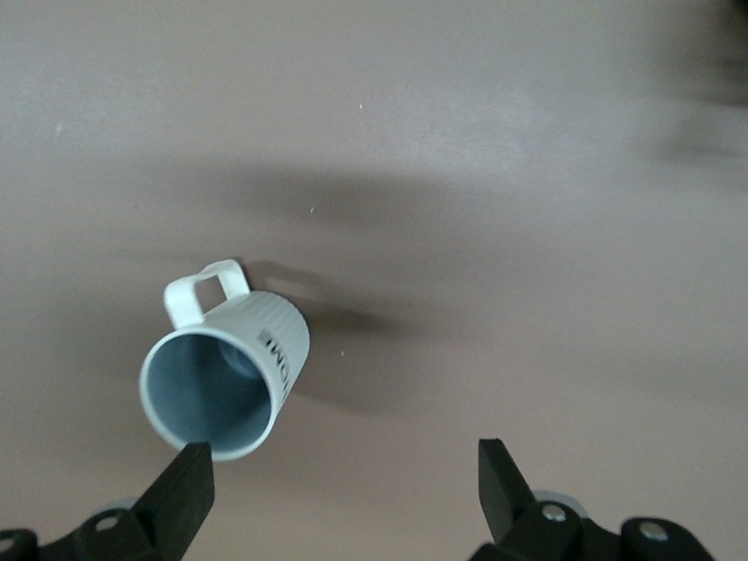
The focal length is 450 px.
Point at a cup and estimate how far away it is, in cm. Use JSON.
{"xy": [219, 376], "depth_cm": 32.8}
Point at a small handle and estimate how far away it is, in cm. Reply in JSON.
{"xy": [185, 312], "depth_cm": 26.9}
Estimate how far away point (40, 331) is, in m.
0.369
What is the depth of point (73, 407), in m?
0.384
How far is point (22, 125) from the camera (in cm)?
32.8
